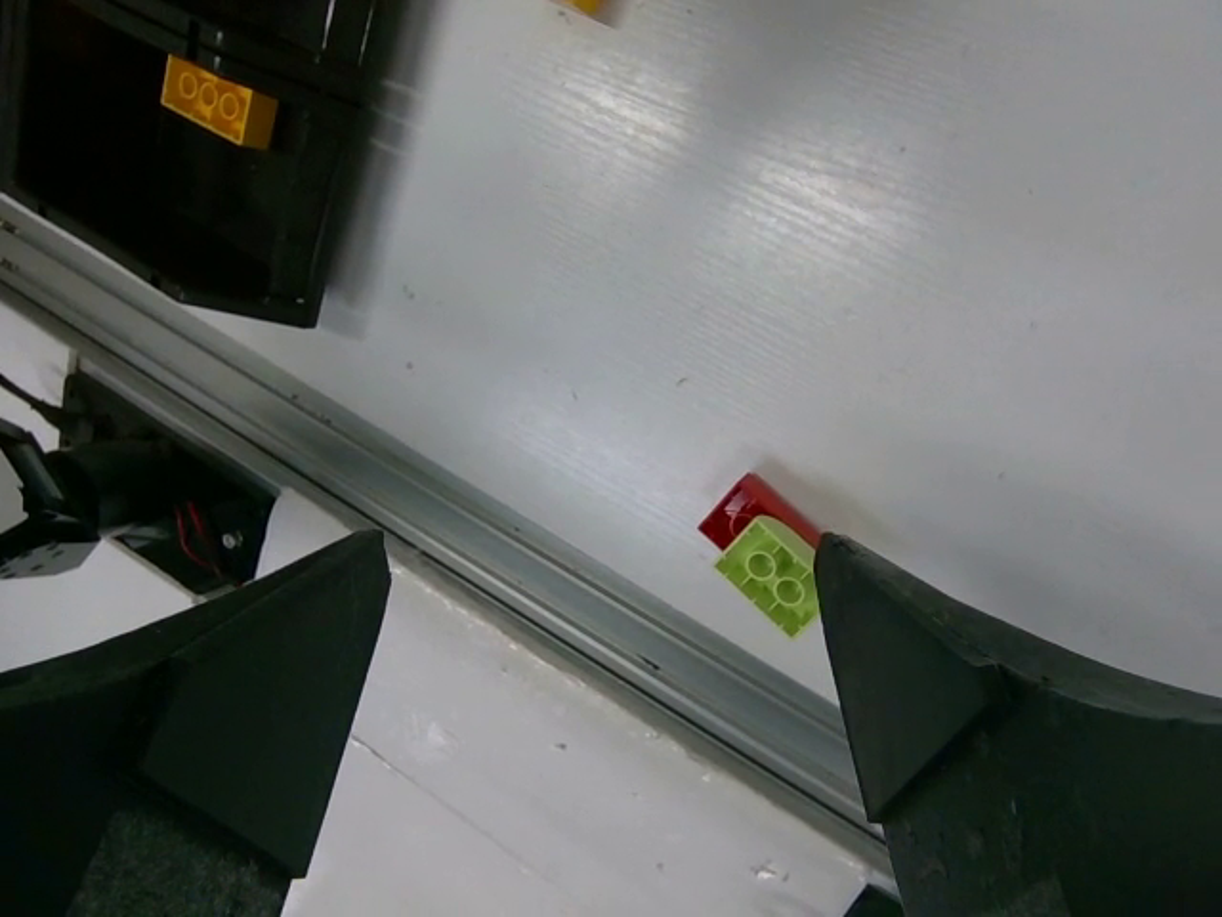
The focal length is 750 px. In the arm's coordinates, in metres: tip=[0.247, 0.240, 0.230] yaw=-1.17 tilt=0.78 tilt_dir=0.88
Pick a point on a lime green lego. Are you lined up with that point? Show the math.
Lime green lego: pixel (770, 562)
Going straight down, the gripper lands at: (811, 412)
Offset right in the image ≈ -0.008 m
Offset up in the image ≈ -0.062 m
Image right, in the arm's axes = (cos(yaw), sin(yaw)) = (cos(-1.17), sin(-1.17)) = (0.390, -0.921)
Image up, in the arm's axes = (-sin(yaw), cos(yaw)) = (0.921, 0.390)
Move = offset right * image right + offset up * image up = -0.008 * (0.390, -0.921) + (-0.062) * (0.921, 0.390) = (-0.060, -0.017) m
Goal = tip + move = (0.247, 0.240) + (-0.060, -0.017) = (0.187, 0.223) m
Length of the move = sqrt((-0.060)^2 + (-0.017)^2) = 0.062 m
Lined up (within 0.02 m)? 0.062 >= 0.02, so no
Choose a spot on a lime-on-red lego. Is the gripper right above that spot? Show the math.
Lime-on-red lego: pixel (753, 497)
Going straight down, the gripper lands at: (811, 412)
Offset right in the image ≈ -0.021 m
Offset up in the image ≈ -0.039 m
Image right, in the arm's axes = (cos(yaw), sin(yaw)) = (cos(-1.17), sin(-1.17)) = (0.390, -0.921)
Image up, in the arm's axes = (-sin(yaw), cos(yaw)) = (0.921, 0.390)
Move = offset right * image right + offset up * image up = -0.021 * (0.390, -0.921) + (-0.039) * (0.921, 0.390) = (-0.044, 0.004) m
Goal = tip + move = (0.247, 0.240) + (-0.044, 0.004) = (0.203, 0.244) m
Length of the move = sqrt((-0.044)^2 + 0.004^2) = 0.044 m
Lined up (within 0.02 m)? 0.044 >= 0.02, so no
